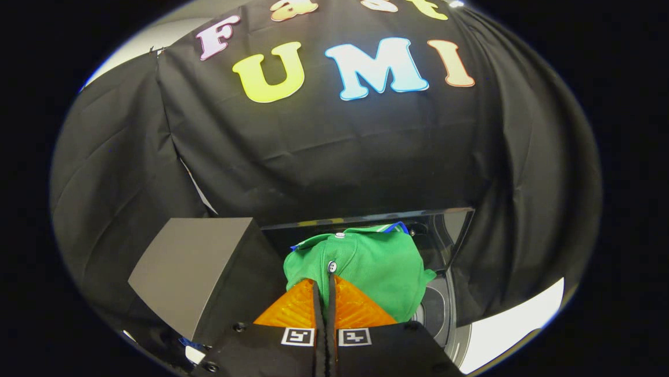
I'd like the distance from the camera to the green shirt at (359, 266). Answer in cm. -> 13.9 cm
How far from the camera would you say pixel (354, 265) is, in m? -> 0.139 m
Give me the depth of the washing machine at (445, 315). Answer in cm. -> 24.7 cm
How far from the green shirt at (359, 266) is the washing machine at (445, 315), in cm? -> 32.1 cm
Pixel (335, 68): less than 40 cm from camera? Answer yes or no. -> No
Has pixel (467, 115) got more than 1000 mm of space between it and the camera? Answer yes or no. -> No
